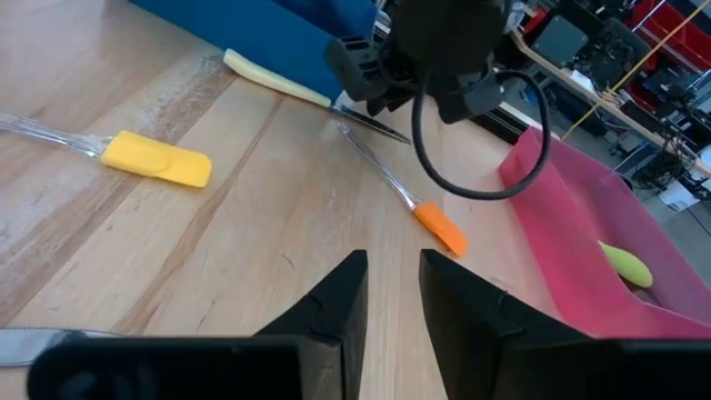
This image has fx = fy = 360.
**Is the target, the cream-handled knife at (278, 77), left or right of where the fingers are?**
Left, as far as I can tell.

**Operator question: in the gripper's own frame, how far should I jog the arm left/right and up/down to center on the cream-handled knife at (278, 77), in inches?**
It's 3.5in left and 1.8in up.

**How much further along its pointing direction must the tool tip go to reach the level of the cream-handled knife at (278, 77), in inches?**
10.7in forward.

